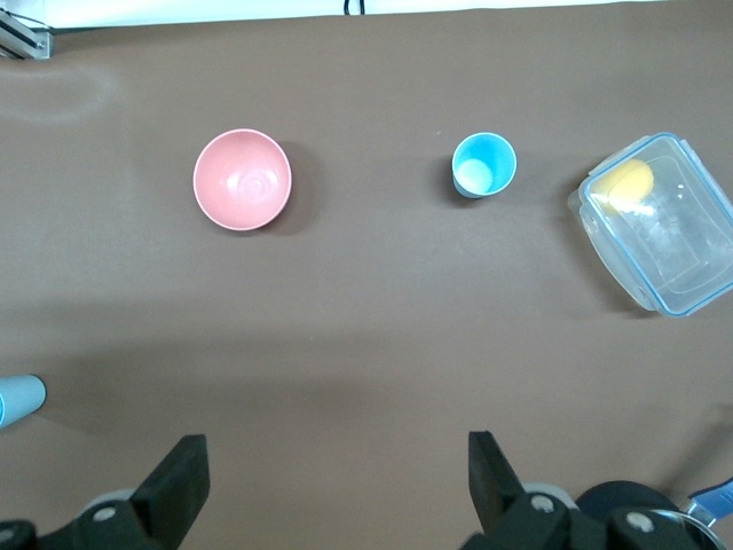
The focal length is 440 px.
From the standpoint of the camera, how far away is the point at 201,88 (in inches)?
25.41

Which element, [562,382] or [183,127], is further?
[183,127]

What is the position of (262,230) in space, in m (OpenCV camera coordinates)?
(-0.153, -0.066, 0.638)

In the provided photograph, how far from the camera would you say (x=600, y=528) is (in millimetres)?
101

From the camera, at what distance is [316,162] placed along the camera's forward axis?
63.2 cm

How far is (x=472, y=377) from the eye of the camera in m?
0.614

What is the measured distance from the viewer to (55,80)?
66.4cm

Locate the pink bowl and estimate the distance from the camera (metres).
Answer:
(241, 180), 0.623 metres

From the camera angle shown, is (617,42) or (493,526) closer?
(493,526)

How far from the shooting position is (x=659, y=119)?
59.3cm

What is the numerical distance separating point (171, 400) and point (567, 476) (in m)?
0.573

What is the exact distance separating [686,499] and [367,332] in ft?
1.592

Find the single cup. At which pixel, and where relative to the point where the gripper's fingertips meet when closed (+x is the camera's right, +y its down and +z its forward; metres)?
(483, 163), offset (0.167, -0.215, 0.440)

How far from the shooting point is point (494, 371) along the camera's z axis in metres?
0.612

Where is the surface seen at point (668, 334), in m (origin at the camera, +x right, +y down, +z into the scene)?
(0.404, 0.077, 0.593)

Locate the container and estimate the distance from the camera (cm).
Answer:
(657,225), 53.2 cm

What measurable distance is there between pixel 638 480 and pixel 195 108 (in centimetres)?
81.5

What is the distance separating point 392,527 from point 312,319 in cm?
31.6

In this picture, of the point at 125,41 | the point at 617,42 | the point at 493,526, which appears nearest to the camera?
the point at 493,526

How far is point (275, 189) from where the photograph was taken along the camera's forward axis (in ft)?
2.024
